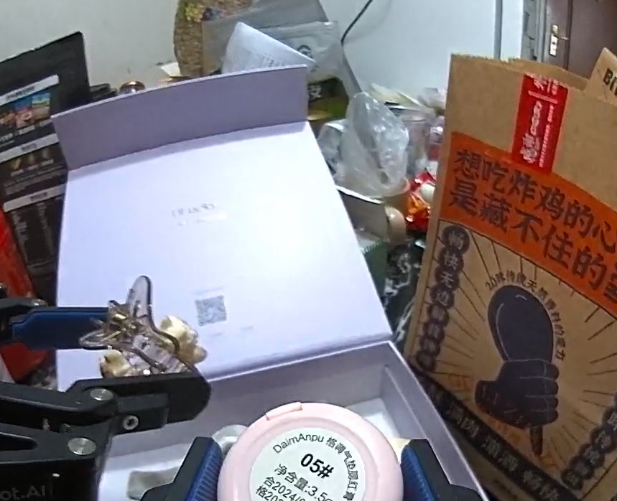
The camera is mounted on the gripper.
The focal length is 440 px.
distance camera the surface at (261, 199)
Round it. 13 inches
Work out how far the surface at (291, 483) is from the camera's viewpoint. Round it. 4 inches
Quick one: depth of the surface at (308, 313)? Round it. 11 inches
